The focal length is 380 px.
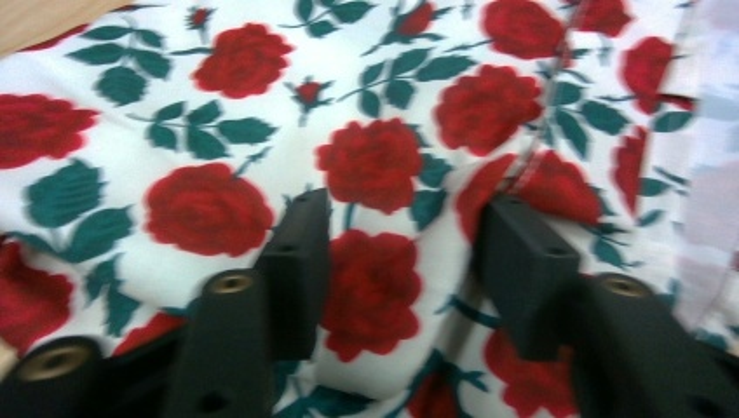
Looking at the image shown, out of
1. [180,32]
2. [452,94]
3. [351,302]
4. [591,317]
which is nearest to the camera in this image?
[591,317]

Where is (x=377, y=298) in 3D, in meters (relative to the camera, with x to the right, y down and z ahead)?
(0.002, 0.020, 0.086)

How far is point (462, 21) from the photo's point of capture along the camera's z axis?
0.477ft

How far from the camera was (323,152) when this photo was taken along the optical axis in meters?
0.113

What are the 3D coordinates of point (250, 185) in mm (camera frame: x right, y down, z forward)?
(-33, -7, 106)

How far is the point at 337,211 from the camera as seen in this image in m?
0.100

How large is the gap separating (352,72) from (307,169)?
0.049 meters

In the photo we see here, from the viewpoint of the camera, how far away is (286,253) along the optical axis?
0.071m

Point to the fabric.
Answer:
(375,164)

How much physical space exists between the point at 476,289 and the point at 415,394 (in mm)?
27

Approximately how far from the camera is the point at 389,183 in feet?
0.332

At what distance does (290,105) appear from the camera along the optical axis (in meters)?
0.127

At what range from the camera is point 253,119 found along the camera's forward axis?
0.123m

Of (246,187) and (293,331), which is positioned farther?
(246,187)

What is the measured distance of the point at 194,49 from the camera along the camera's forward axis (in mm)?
146

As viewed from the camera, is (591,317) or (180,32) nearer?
(591,317)

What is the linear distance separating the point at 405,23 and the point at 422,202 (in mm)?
87

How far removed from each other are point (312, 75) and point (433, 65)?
4.3 cm
